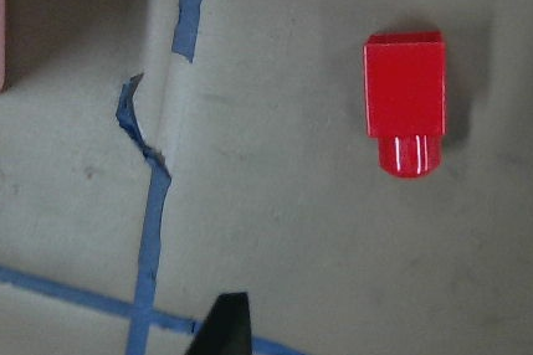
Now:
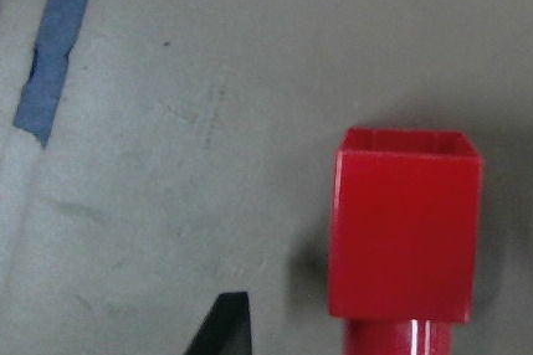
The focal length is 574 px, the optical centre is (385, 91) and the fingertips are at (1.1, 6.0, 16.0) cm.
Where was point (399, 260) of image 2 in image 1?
[403, 103]
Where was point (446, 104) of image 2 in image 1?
[429, 15]
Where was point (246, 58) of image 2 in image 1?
out of view
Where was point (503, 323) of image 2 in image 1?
[476, 145]
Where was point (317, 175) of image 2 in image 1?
[354, 64]
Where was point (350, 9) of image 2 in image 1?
out of view
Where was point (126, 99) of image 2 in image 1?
[236, 29]
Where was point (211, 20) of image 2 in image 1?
out of view
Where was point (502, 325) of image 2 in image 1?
[476, 147]
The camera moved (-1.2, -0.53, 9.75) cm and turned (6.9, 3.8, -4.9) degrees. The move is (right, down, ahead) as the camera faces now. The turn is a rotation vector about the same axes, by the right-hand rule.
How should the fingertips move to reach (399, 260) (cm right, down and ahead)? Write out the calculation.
In image 1: (403, 103)
Lens distortion: small
Without the rotation = (403, 103) rotated by (-6.9, -3.8, 4.9) degrees = (361, 172)
Disparity in y = 172 - 260 = -88 px
Pixels from centre = 172 - 91 = 81 px
Depth = (focal length * move down - pixels from centre * move ahead) / disparity = (574 * (-0.53) - 81 * 9.75) / (-88) = (-304.22 - 789.75) / (-88) = -1093.97 / (-88) = 12.4 cm
Right of the camera = (x - centre x) * depth / focal length = (399 - 385) * 12.4 / 574 = 0.3 cm
Down from the camera = (y - centre y) * depth / focal length = (260 - 91) * 12.4 / 574 = 3.7 cm
From the fingertips = (right, down, depth) - fingertips = (0.3, 3.7, 12.4) - (1.1, 6.0, 16.0) = (-0.8, -2.3, -3.6) cm
Between the fingers? no
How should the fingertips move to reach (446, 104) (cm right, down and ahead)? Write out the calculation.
In image 1: (429, 15)
Lens distortion: small
Without the rotation = (429, 15) rotated by (-6.9, -3.8, 4.9) degrees = (394, 87)
Disparity in x = 394 - 446 = -52 px
Pixels from centre = 394 - 385 = 9 px
Depth = (focal length * move right - pixels from centre * move ahead) / disparity = (574 * (-1.2) - 9 * 9.75) / (-52) = (-688.8 - 87.75) / (-52) = -776.55 / (-52) = 14.9 cm
Right of the camera = (x - centre x) * depth / focal length = (446 - 385) * 14.9 / 574 = 1.6 cm
Down from the camera = (y - centre y) * depth / focal length = (104 - 91) * 14.9 / 574 = 0.3 cm
From the fingertips = (right, down, depth) - fingertips = (1.6, 0.3, 14.9) - (1.1, 6.0, 16.0) = (0.5, -5.7, -1.1) cm
Between the fingers? no
